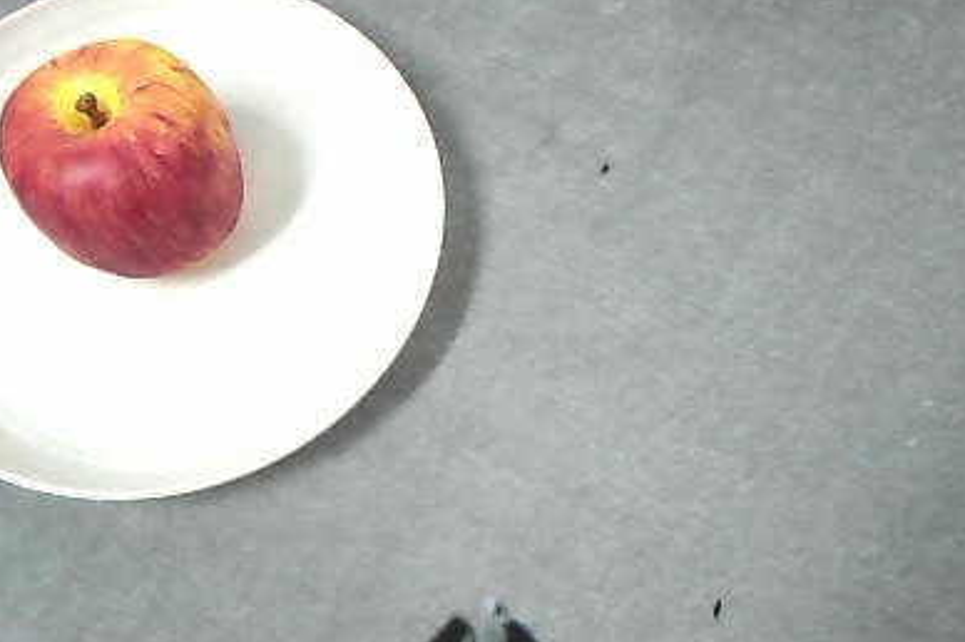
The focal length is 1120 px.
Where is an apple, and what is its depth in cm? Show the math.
Pixel: (118, 153)
Endpoints: (25, 210), (223, 111)
Size in the image = sqrt((223 - 25)^2 + (210 - 111)^2) = 221 px
Physical size: about 7.0 cm
Depth = focal length * physical size / size in the image = 1120 * 7.0 / 221 = 35.5 cm
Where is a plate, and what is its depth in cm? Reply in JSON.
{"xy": [63, 376], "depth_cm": 38.7}
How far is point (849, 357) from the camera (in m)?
0.387
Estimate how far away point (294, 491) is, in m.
0.379
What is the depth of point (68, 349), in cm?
39.1
